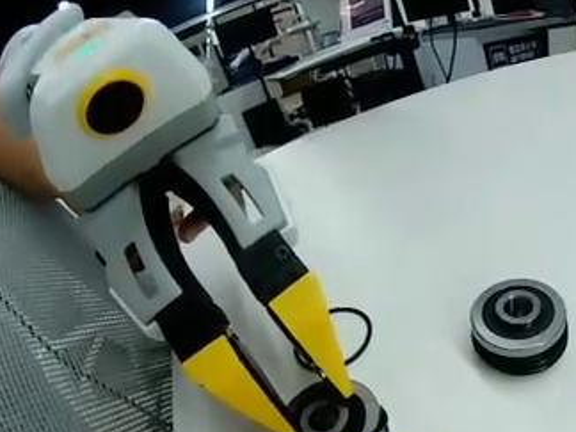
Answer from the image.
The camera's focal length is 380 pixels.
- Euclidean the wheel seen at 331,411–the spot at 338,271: 11.9 centimeters
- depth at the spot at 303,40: 422.1 centimeters
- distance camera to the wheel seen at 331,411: 12.5 centimeters
